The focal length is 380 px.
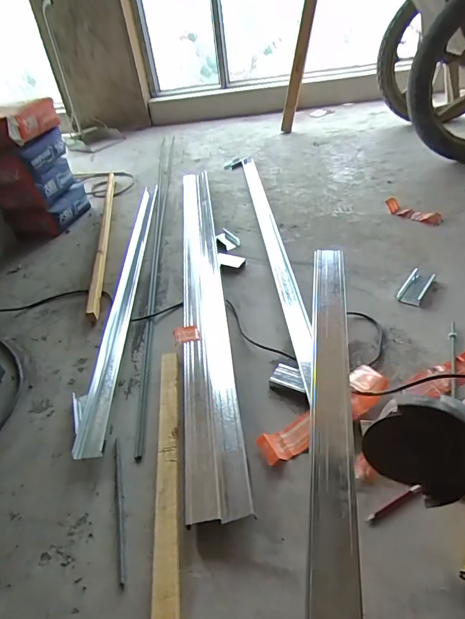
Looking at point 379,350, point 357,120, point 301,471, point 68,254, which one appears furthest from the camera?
point 357,120

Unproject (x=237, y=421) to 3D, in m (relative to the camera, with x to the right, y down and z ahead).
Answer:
(0.008, 0.187, 0.632)

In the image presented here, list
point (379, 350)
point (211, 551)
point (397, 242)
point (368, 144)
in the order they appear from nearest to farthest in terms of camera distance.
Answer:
point (211, 551) < point (379, 350) < point (397, 242) < point (368, 144)

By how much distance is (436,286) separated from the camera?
2.880 ft

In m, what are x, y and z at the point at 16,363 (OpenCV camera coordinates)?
(-0.477, 0.120, 0.842)

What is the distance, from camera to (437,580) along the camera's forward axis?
1.512ft

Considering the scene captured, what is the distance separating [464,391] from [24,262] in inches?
47.39

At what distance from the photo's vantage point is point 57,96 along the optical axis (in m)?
2.151

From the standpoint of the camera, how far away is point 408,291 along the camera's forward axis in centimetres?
88.3

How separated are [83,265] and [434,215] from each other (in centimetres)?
105.4

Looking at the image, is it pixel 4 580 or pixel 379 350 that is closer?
pixel 4 580

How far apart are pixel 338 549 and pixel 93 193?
1.492 meters

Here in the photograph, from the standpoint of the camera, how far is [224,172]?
158.8 cm

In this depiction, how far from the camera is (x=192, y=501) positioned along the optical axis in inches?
21.60

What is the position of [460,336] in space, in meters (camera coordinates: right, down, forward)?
(0.449, 0.053, 0.750)

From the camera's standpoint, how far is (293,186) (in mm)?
1414

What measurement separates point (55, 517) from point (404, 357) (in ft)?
2.163

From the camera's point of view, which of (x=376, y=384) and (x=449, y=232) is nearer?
(x=376, y=384)

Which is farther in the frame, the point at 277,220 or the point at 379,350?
the point at 277,220

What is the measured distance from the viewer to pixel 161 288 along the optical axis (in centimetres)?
102.8

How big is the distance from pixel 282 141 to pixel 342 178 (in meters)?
0.549

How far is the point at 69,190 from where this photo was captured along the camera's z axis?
4.385ft

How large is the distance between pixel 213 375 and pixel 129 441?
0.629ft
